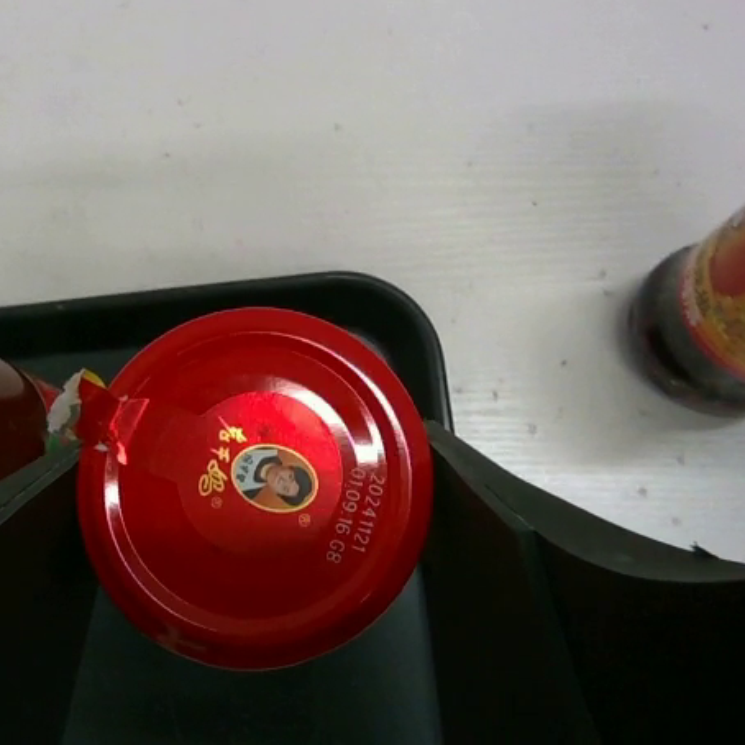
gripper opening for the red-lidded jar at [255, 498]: 6.2 centimeters
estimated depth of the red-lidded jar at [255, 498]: 11.1 centimeters
